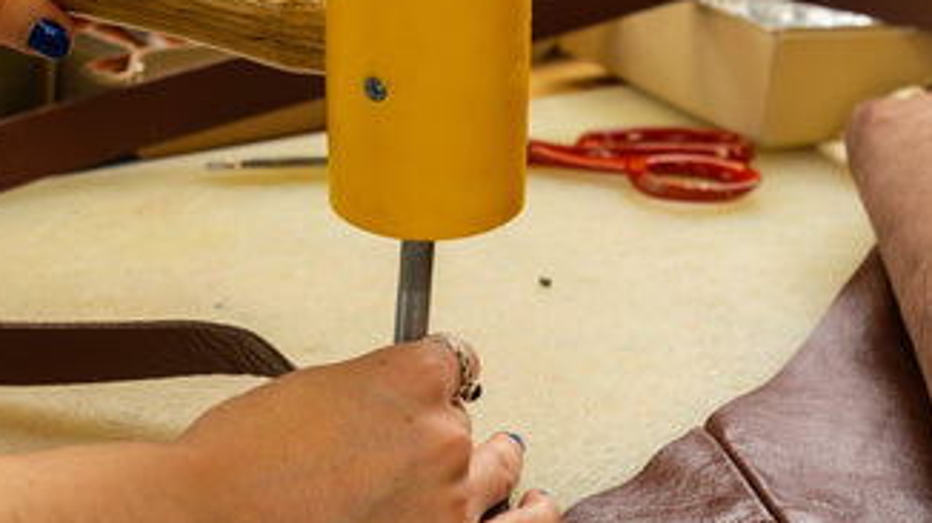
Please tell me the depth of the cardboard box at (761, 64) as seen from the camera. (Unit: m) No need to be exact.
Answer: I'd estimate 1.4 metres.
